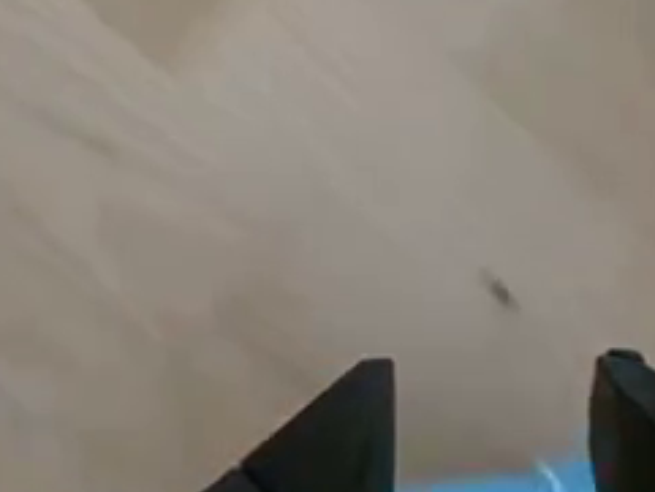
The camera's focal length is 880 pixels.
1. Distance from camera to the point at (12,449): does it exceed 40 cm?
No
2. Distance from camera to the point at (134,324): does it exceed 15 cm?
Yes
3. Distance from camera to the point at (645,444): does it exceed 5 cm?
Yes
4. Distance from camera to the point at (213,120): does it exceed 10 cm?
Yes
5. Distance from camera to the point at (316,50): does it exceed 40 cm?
No
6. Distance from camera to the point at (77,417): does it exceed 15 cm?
Yes
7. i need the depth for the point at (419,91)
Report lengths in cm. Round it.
22 cm
